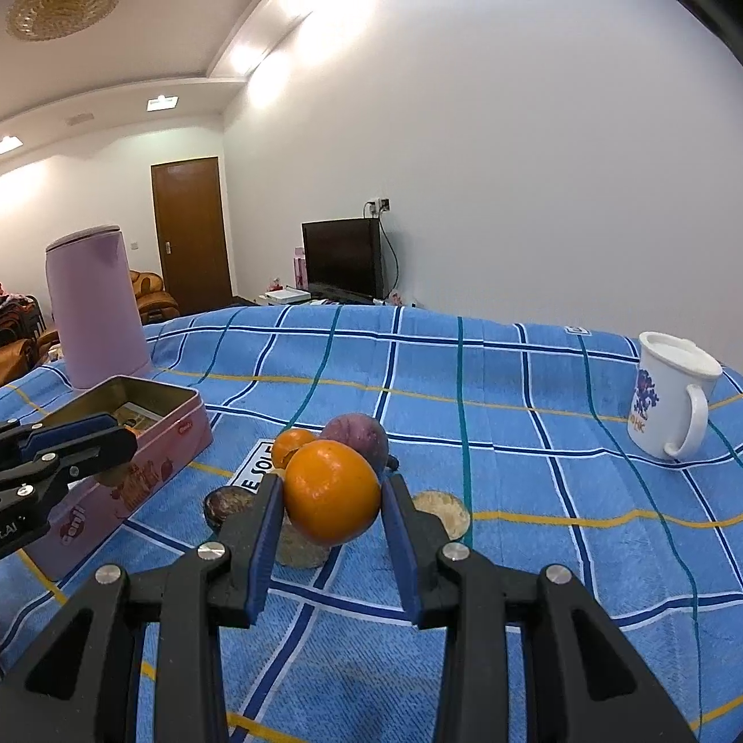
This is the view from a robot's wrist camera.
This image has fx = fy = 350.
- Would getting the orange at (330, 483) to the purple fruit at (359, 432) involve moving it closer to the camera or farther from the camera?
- Farther.
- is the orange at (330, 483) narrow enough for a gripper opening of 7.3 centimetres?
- Yes.
